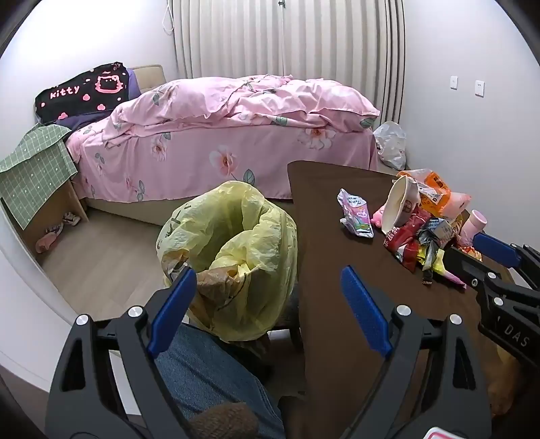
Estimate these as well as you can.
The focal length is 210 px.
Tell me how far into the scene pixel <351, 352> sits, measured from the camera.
163 millimeters
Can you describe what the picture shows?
Black gripper arms with blue parts reach over a dark table holding a pile of snack packets and wrappers, next to a bin with a yellowish-green liner, with a pink-covered bed and curtains behind.
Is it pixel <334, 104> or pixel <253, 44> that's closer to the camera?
pixel <334, 104>
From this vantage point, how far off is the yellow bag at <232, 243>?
312 millimeters
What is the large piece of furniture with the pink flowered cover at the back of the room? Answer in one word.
Bed
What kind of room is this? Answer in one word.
Bedroom
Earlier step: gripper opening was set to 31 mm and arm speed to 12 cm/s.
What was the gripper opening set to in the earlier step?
The gripper opening was set to 31 mm.
